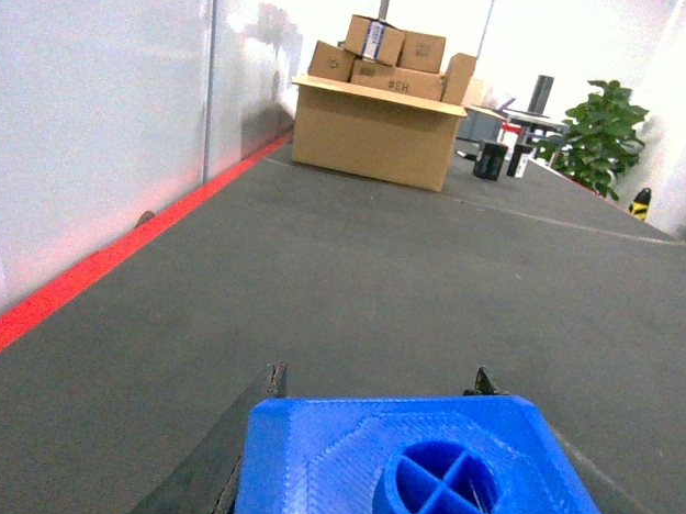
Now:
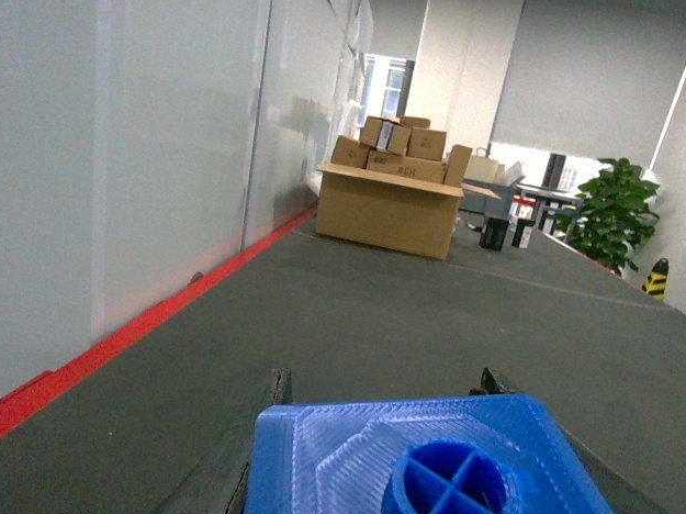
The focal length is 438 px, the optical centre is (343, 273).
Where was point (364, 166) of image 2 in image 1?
[349, 79]
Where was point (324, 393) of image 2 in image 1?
[316, 376]
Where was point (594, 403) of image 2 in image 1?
[640, 367]
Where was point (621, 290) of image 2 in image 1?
[631, 225]
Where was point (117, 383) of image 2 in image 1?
[19, 381]
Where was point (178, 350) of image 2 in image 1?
[115, 323]
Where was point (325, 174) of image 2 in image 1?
[302, 87]
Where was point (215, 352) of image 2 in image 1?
[167, 322]
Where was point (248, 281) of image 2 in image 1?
[212, 222]
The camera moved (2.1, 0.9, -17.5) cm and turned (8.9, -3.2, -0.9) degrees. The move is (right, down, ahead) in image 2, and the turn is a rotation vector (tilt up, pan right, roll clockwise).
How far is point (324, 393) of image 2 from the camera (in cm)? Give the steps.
Match in image 1: (316, 376)
Lens distortion: small
Corrected for the turn = (316, 376) rotated by (-8.9, 3.2, 0.9) degrees = (338, 451)
Parallax in y = 451 − 393 = 58 px
Pixels from centre = 451 − 273 = 178 px
Depth = (focal length × move down − pixels from centre × move ahead) ÷ parallax = (438 × 0.9 − 178 × (-17.5)) ÷ 58 = (394.2 − (-3115)) ÷ 58 = 3509.2 ÷ 58 = 60.5 cm
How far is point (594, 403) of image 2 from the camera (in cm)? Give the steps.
Match in image 1: (640, 367)
Lens distortion: small
Corrected for the turn = (640, 367) rotated by (-8.9, 3.2, 0.9) degrees = (691, 452)
Parallax in x = 691 − 594 = 97 px
Pixels from centre = 691 − 343 = 348 px
Depth = (focal length × move right − pixels from centre × move ahead) ÷ parallax = (438 × 2.1 − 348 × (-17.5)) ÷ 97 = (919.8 − (-6090)) ÷ 97 = 7009.8 ÷ 97 = 72.3 cm
